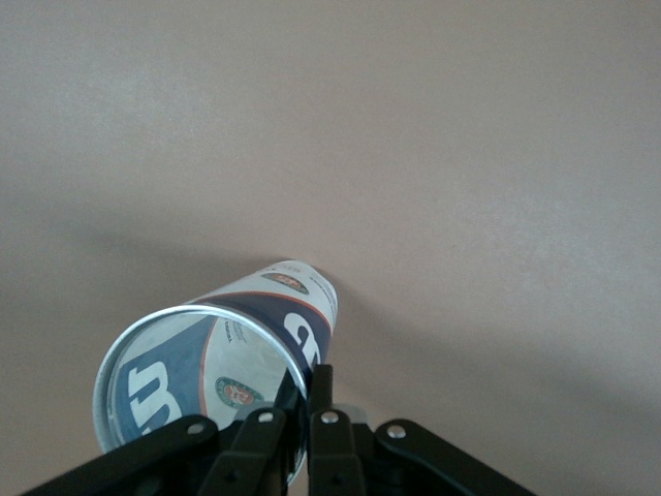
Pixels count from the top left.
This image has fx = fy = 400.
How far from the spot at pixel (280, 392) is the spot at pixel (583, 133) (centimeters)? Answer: 32.7 cm
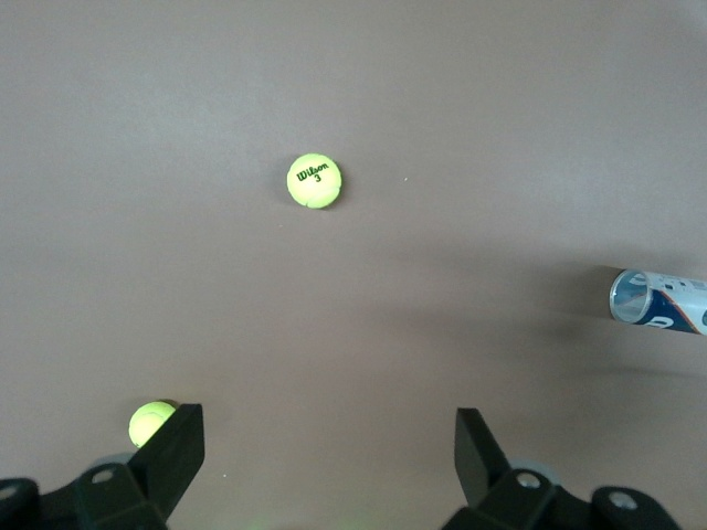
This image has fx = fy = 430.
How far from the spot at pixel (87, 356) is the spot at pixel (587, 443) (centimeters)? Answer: 77.3 cm
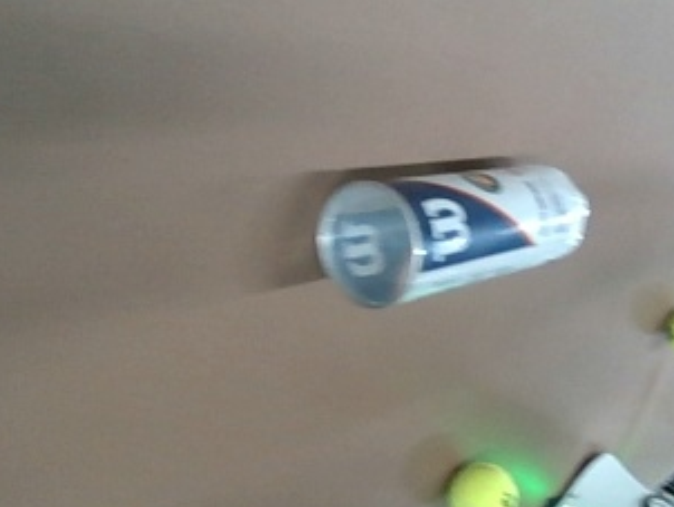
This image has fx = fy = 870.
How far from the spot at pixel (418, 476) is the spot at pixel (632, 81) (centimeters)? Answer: 40.5 cm
